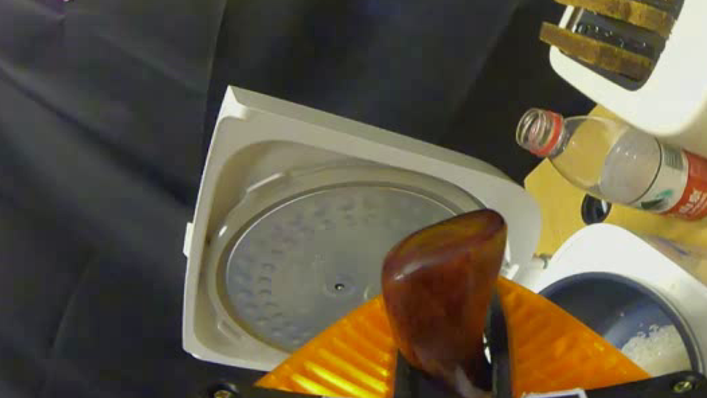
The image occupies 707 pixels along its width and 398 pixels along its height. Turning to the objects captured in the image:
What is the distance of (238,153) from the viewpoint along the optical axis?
21.8cm

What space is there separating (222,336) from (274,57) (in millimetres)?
451

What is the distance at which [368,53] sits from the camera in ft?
1.790

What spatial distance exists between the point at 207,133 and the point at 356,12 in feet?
1.267

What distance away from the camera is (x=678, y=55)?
0.174 m

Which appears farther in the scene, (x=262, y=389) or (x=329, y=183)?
(x=329, y=183)

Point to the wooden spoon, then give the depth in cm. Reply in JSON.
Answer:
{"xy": [444, 291], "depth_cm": 9.2}

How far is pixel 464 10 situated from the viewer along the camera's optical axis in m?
0.464

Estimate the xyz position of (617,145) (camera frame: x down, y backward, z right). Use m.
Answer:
(-0.032, -0.236, 0.166)

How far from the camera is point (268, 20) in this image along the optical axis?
1.792 ft

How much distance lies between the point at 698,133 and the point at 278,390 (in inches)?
9.66

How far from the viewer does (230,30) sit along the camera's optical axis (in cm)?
57.4

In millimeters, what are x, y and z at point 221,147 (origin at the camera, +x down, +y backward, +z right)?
(-27, -214, -68)

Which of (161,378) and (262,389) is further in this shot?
(161,378)

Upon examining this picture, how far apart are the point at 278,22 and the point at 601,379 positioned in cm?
58.4

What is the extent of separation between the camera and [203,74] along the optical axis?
653 millimetres

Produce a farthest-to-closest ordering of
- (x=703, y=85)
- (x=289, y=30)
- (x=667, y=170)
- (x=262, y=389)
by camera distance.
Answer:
1. (x=289, y=30)
2. (x=667, y=170)
3. (x=703, y=85)
4. (x=262, y=389)

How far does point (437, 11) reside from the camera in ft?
1.559
